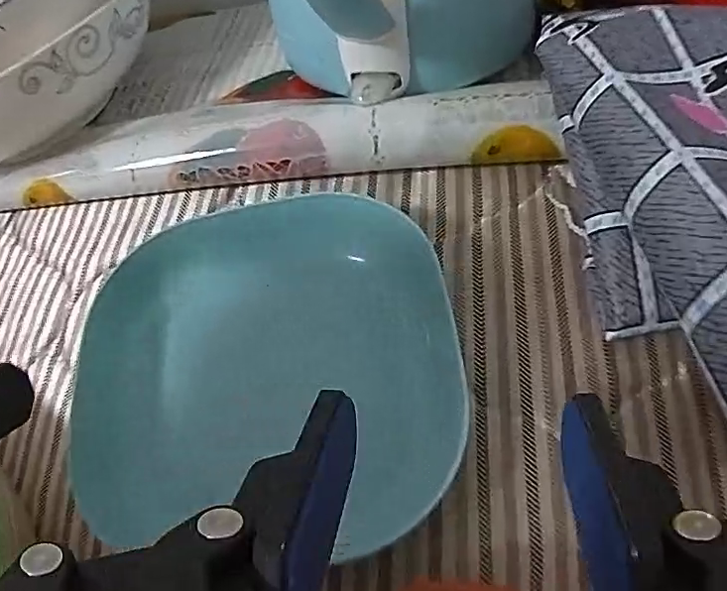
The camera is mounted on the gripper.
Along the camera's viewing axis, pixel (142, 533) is 0.19 m out.
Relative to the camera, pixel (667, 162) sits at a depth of 0.17 m.
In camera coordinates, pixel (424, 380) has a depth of 0.20 m.
